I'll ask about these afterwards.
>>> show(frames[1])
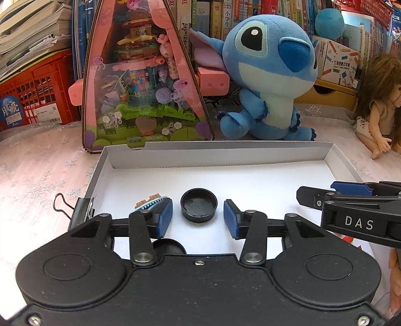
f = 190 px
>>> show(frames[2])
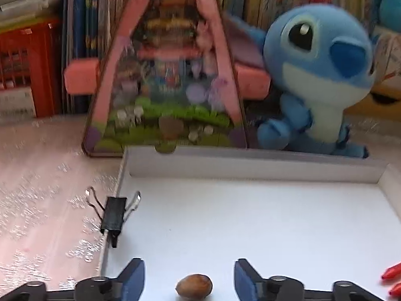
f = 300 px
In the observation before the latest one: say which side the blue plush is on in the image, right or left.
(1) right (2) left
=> (1)
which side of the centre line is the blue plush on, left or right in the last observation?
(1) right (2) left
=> (1)
